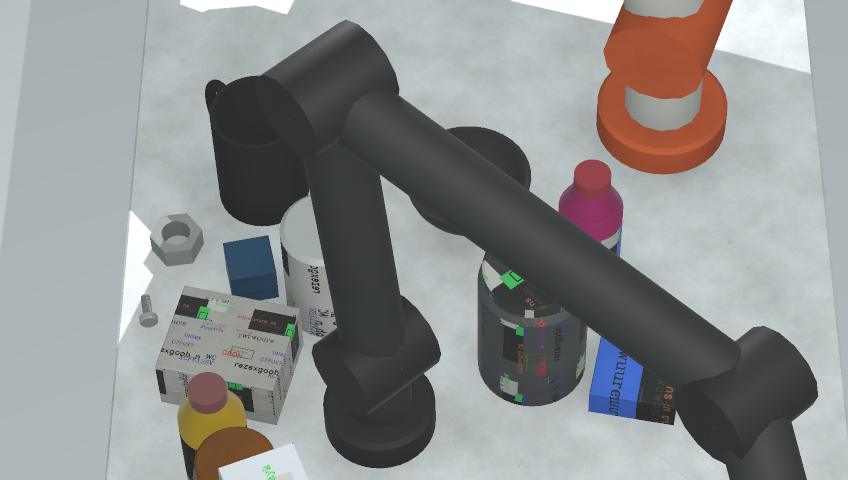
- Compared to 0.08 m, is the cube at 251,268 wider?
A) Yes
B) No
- B
